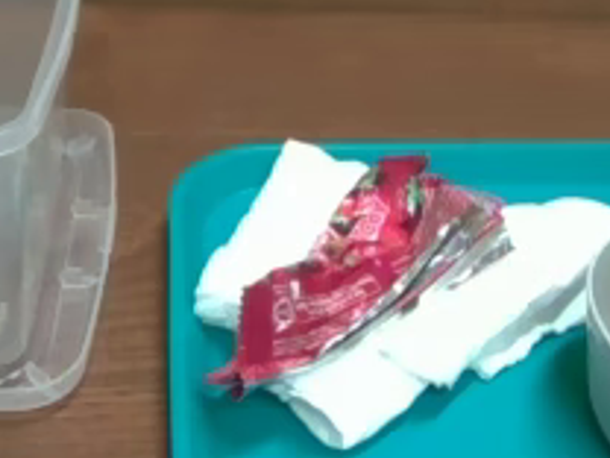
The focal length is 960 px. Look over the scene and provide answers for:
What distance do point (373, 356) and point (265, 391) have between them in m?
0.04

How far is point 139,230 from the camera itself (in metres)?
0.41

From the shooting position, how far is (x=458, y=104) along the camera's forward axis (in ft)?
1.71

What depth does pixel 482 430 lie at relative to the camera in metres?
0.33

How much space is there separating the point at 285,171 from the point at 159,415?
0.12 m

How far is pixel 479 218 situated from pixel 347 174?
0.06 meters

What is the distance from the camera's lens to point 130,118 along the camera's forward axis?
48.3cm

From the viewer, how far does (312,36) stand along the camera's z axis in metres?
0.58

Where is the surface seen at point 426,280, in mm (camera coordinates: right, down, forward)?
(41, 17, 340)

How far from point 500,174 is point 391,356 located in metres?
0.16

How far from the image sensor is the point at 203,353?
1.116 ft

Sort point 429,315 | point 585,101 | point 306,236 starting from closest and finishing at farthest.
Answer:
point 429,315
point 306,236
point 585,101

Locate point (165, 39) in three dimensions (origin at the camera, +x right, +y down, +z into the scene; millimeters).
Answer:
(-84, -114, 562)

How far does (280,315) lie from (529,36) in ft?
1.19

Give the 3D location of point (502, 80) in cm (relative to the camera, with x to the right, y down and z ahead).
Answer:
(11.1, -8.5, 54.8)

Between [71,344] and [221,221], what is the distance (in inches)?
3.77

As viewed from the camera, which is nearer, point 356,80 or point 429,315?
point 429,315

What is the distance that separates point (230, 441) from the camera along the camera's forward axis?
1.027ft

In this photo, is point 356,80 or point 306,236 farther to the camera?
point 356,80

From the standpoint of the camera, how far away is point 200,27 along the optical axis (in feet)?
1.91

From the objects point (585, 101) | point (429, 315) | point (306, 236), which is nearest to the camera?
point (429, 315)

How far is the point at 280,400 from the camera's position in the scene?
0.33 m
